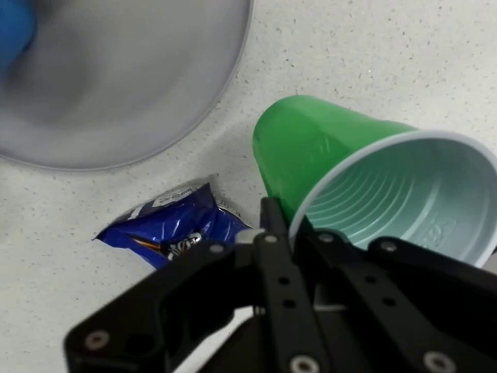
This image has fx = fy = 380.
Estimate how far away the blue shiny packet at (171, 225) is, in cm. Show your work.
Actual size ≈ 10.6 cm
Endpoints: (113, 247), (225, 206)
Size in the image = √((225 - 113)² + (247 - 206)²) = 119 px
Depth = focal length × actual size / size in the image = 380 × 10.6 / 119 = 33.8 cm
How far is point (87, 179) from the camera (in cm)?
33.6
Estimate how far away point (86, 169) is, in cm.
32.3
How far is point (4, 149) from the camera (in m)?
0.306
